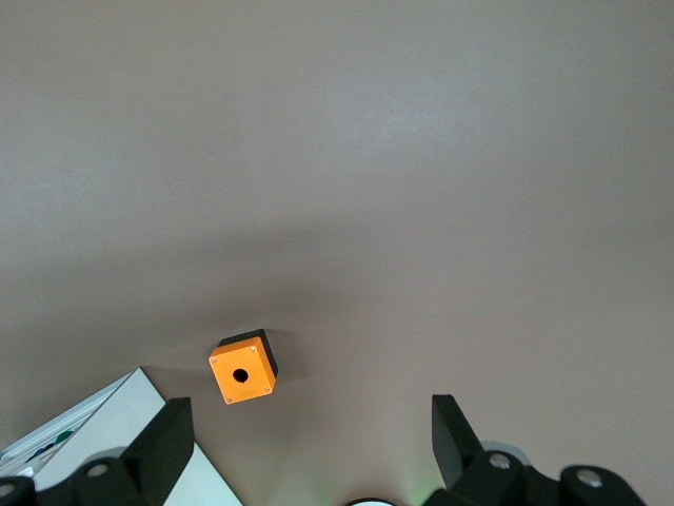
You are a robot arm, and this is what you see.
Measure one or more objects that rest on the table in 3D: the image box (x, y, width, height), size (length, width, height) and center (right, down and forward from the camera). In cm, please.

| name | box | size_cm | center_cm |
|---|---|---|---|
| orange and black cube | [210, 329, 68, 75] | [8.5, 8.2, 6.2] | [-13.1, 16.1, 60.2] |

